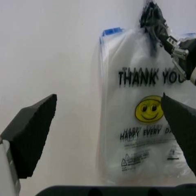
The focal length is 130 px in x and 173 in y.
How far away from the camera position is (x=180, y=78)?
0.44 m

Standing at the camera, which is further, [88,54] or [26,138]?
[88,54]

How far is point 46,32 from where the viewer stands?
382 mm

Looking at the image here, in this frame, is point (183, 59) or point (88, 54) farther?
point (88, 54)

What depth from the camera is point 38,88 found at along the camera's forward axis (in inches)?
15.84

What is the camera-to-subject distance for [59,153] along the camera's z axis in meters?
0.45

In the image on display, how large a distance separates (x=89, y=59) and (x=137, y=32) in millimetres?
155

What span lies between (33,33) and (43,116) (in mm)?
344

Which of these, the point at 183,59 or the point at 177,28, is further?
the point at 177,28

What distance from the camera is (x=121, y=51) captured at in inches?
14.88

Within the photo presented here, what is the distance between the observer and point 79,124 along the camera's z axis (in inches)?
17.46

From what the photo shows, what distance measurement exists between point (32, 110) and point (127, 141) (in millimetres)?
376

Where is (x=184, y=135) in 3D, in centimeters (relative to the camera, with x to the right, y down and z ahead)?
(6.1, 2.0, 9.2)

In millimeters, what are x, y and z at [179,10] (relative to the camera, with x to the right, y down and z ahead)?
(273, -219, 439)

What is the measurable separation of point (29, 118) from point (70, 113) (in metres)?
0.35

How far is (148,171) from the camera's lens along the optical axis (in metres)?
0.45

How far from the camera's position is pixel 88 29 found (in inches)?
15.78
